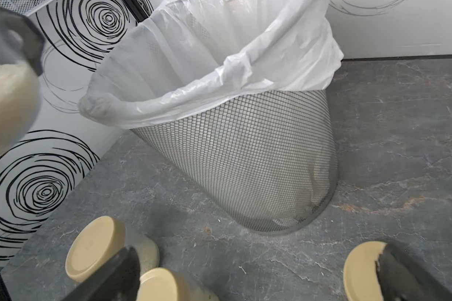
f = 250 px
If every pixel's x is replaced by image width minus x, does the white liner at (249, 50) then sit to the right or left of the loose tan lid at (364, 282)?
[A] left
[B] right
[B] right
Suppose the loose tan lid at (364, 282) were carried across to the other side of the gripper. Would the gripper then be to the right of it, as the camera sees it?
[A] no
[B] yes
[B] yes
After exchanging the positions of the white liner at (249, 50) and the loose tan lid at (364, 282), would the camera see the loose tan lid at (364, 282) as the nearer of the two?
[A] yes
[B] no
[A] yes
